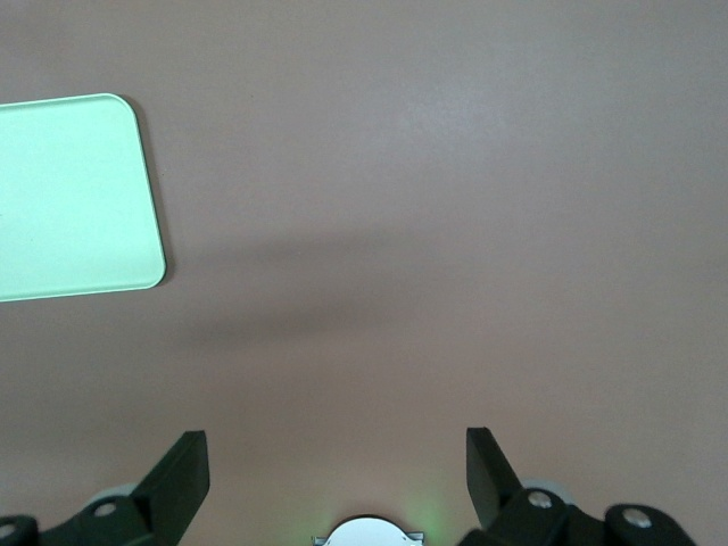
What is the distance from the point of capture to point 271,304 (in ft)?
2.10

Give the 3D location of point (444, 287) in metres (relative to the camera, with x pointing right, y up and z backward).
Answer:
(0.109, -0.018, -0.624)

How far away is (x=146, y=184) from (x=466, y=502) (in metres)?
0.69

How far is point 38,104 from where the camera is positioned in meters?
0.58

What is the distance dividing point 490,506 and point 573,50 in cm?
59.0

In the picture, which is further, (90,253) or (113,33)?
(90,253)

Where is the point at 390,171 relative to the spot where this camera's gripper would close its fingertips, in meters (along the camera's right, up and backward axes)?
(0.043, 0.198, -0.425)

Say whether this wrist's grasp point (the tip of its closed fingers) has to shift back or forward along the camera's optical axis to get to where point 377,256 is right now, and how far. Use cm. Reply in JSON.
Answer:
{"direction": "forward", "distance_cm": 45.4}

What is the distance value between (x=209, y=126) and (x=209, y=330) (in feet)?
0.95

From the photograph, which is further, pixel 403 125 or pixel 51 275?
pixel 51 275

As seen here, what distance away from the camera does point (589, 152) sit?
57.2 cm

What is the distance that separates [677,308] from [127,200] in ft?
2.58

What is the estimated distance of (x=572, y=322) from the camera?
62.8cm

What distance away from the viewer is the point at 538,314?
628 millimetres

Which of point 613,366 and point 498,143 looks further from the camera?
point 613,366

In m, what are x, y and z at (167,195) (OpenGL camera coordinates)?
(-0.277, 0.111, -0.609)

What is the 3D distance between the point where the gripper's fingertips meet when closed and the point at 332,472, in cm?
60.1

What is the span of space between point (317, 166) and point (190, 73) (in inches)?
7.99

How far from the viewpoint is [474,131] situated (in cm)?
57.2

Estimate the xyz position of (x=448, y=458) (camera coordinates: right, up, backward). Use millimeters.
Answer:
(129, -290, -690)

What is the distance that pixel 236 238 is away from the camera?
0.62 meters

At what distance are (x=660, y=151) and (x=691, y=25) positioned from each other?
0.15 m

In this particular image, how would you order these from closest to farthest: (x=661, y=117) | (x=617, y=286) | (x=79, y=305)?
1. (x=661, y=117)
2. (x=617, y=286)
3. (x=79, y=305)

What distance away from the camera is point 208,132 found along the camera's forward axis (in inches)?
23.08

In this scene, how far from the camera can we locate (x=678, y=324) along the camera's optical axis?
2.043 feet

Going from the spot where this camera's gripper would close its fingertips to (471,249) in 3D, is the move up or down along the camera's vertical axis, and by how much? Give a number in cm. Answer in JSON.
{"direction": "up", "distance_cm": 9.5}

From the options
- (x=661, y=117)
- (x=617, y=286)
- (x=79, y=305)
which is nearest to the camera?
(x=661, y=117)
